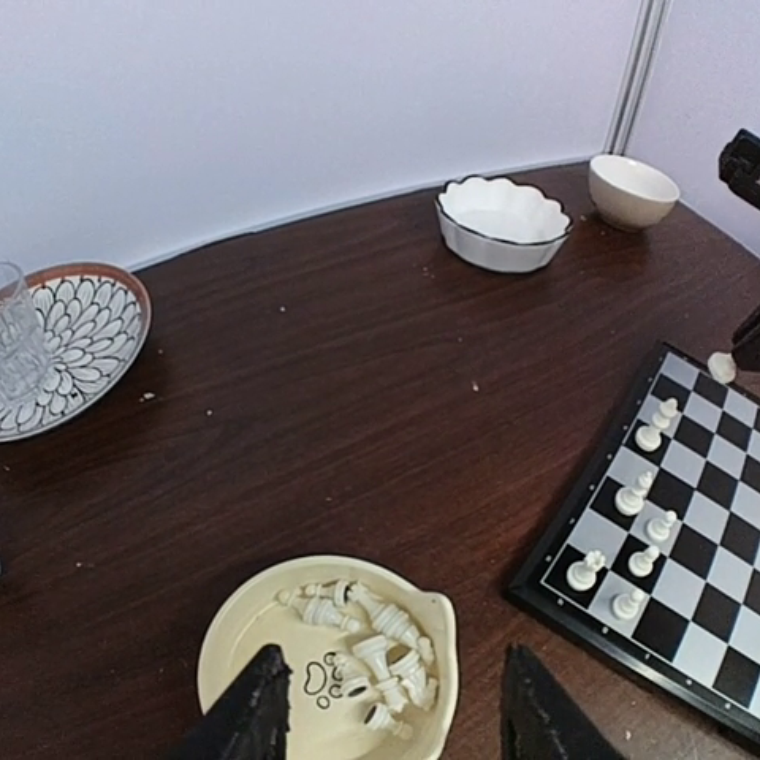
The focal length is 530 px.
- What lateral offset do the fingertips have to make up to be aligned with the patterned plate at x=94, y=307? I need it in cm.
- left by 27.1 centimeters
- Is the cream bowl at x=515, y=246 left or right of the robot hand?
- right
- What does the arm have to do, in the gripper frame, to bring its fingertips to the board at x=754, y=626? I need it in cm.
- right by 23.0 centimeters / down by 15.6 centimeters / forward by 12.0 centimeters
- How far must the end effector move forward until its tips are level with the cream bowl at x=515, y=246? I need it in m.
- 0.422 meters
